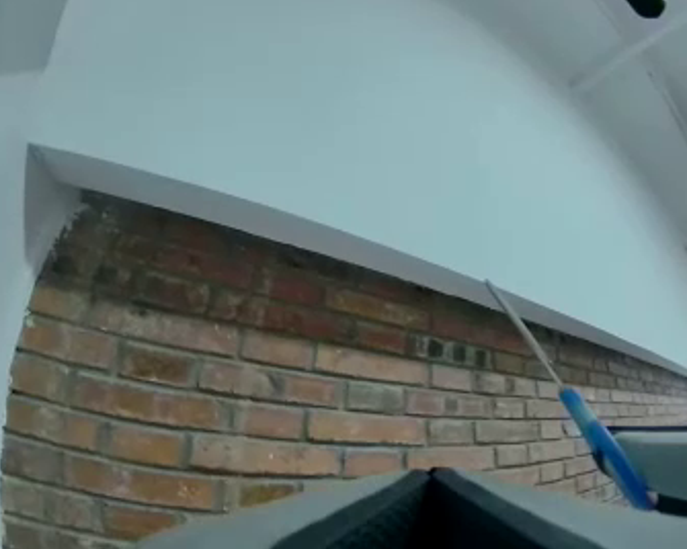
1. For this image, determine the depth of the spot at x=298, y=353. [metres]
0.531 metres
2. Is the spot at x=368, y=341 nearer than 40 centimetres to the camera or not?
No
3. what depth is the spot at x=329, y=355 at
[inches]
21.5 inches
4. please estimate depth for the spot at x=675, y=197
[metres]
1.852 metres
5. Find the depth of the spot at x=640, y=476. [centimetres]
7.4 centimetres
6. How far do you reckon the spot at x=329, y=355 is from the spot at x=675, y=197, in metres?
3.451 metres
